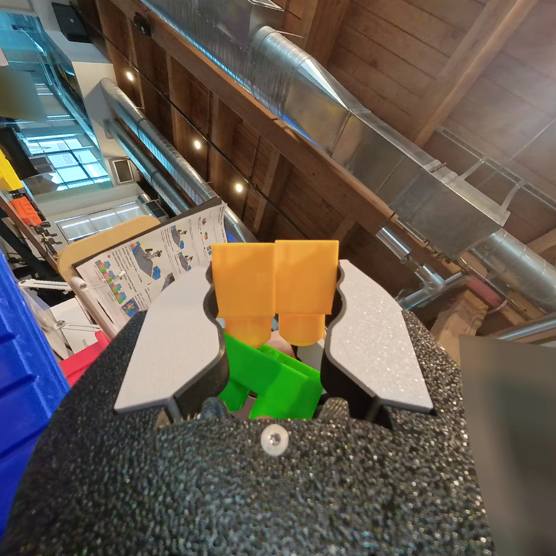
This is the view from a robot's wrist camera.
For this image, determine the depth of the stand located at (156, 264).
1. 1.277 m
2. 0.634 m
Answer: 2
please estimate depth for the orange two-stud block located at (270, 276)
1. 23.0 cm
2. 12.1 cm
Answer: 2
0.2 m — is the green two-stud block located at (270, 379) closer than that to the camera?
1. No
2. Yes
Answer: 2
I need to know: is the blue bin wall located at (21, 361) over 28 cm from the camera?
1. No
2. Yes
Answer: 1
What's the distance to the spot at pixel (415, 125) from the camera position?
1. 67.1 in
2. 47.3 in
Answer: 1
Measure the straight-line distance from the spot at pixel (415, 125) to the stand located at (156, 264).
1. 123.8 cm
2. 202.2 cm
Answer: 2
